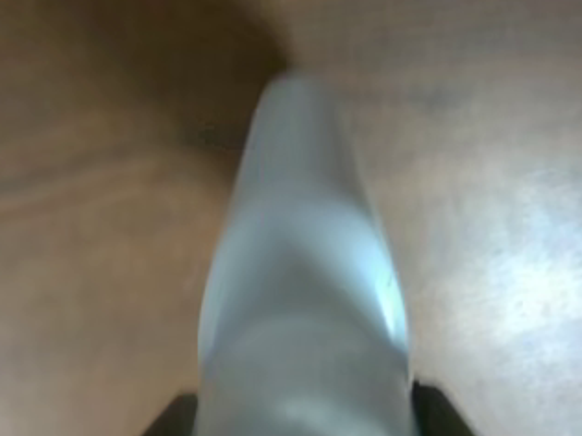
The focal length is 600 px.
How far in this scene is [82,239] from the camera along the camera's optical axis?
20.2cm

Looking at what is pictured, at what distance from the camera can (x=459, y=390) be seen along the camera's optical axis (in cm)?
24.3

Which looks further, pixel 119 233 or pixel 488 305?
pixel 488 305

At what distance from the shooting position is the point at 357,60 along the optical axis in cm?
18.2

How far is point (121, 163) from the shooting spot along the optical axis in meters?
0.191

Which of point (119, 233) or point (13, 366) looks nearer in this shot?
point (119, 233)

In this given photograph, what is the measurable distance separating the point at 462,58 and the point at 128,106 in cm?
10.4

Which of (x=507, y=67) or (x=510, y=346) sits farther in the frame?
(x=510, y=346)

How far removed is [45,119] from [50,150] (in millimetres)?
10

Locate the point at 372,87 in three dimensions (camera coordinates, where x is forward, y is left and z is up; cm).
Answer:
(18.6, -2.5, 4.1)

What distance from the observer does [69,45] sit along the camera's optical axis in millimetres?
174

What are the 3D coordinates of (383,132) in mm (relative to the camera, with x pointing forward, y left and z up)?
(192, -29, 28)

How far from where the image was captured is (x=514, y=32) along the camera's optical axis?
0.181 m

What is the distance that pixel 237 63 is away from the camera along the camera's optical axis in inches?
7.07

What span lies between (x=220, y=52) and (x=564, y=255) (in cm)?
14.1

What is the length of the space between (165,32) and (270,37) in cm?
3.1

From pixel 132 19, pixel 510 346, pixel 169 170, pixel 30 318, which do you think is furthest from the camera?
pixel 510 346

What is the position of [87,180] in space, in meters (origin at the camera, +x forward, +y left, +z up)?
(0.193, 0.066, 0.012)

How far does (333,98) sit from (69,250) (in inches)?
4.04

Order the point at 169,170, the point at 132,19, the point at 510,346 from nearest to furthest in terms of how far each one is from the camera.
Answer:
the point at 132,19 < the point at 169,170 < the point at 510,346

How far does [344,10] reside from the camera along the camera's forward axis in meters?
0.175

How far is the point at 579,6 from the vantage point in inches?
7.04

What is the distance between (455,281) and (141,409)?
131 millimetres
